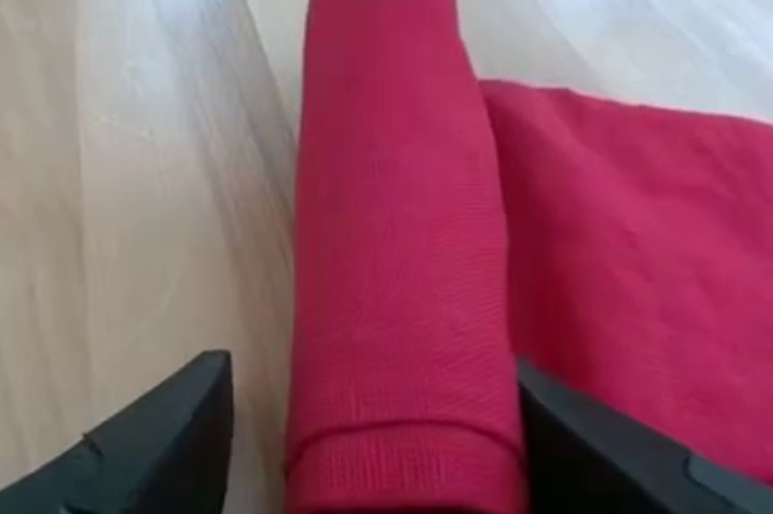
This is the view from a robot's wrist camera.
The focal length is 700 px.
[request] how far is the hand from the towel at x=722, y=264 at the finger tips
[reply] approx 74 millimeters
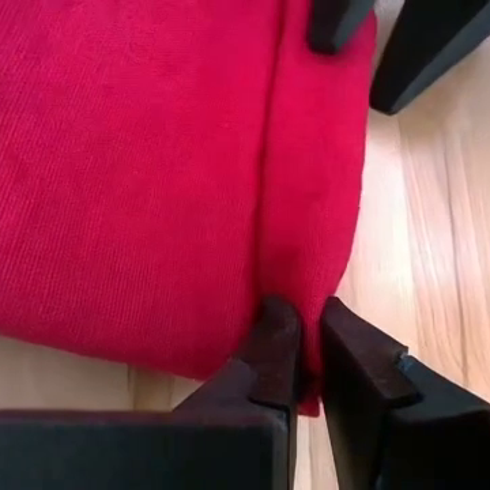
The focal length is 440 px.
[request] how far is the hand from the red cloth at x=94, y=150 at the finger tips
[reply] approx 63 millimeters
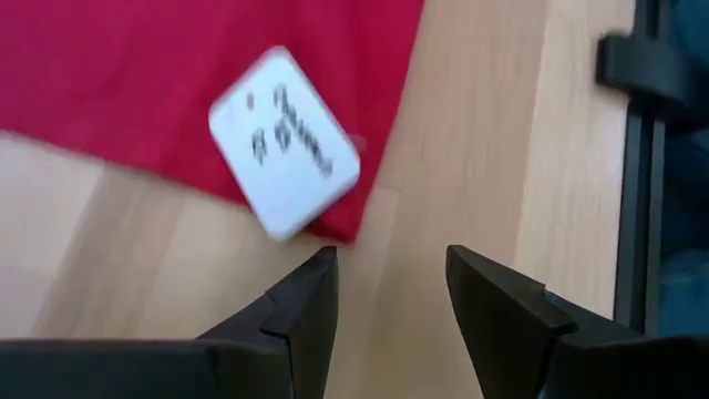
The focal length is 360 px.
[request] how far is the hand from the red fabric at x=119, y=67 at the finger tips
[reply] approx 114 millimeters
